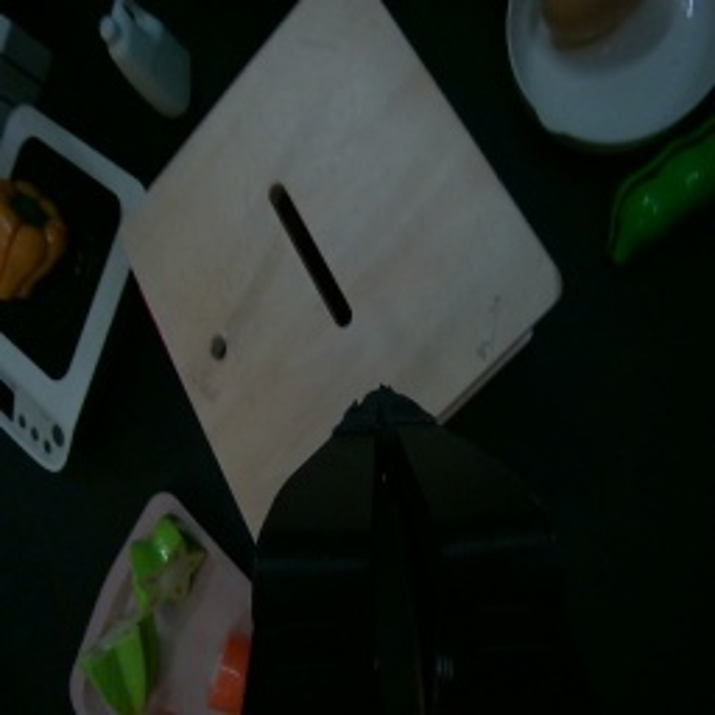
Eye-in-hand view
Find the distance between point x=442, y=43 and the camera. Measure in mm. about 296 mm
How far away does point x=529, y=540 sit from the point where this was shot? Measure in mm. about 72 mm
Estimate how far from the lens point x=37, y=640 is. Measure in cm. about 35.8 cm
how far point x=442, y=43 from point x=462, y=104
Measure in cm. about 3.7 cm
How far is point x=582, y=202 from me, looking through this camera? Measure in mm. about 262 mm
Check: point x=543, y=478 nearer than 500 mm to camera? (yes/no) yes
